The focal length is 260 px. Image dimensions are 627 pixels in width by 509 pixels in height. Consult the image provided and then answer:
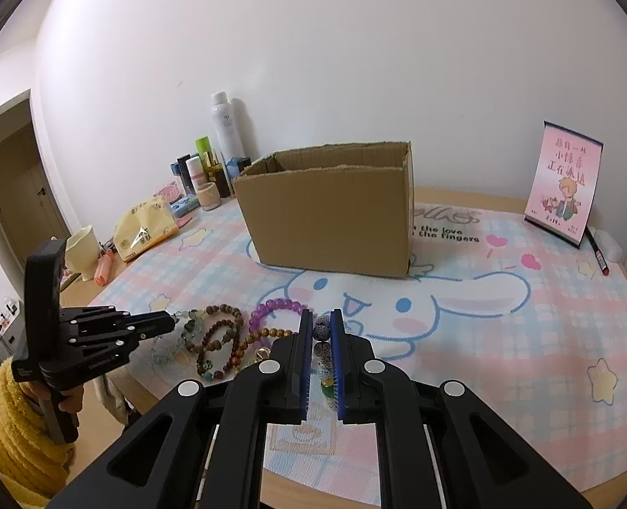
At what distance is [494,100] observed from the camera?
297 mm

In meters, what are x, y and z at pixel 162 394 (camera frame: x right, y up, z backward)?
(-0.139, -0.128, -0.183)

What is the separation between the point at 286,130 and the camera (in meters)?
0.499

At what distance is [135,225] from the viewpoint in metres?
0.403

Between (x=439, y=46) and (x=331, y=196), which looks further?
(x=439, y=46)

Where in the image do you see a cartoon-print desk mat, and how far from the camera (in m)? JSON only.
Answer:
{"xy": [510, 325], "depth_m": 0.179}

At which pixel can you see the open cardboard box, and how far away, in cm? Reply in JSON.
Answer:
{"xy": [329, 210], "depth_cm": 23.2}

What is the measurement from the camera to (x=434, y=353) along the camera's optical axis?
0.182m

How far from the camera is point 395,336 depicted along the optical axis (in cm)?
20.5

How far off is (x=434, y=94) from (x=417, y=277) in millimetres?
323

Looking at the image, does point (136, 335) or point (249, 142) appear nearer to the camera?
point (136, 335)

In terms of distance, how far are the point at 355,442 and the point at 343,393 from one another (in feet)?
0.356

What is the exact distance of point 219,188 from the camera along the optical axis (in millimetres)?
558

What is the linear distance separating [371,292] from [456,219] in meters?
0.189

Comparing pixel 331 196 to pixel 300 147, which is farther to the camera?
pixel 300 147

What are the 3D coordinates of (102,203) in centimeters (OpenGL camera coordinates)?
(-113.9, 27.4, -104.1)

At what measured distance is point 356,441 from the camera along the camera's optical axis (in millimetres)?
139

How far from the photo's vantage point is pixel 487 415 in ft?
0.161

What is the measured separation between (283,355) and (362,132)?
1.488 ft
